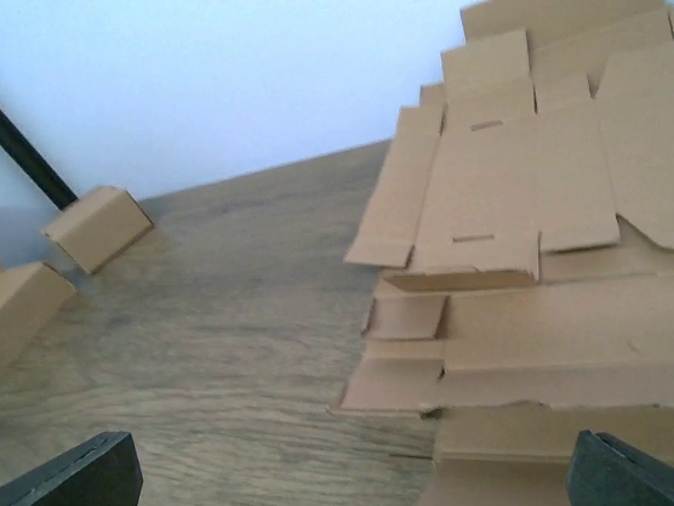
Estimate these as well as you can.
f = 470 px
Q: How wide must the gripper open to fit around the box near (103, 221)?
A: 109 millimetres
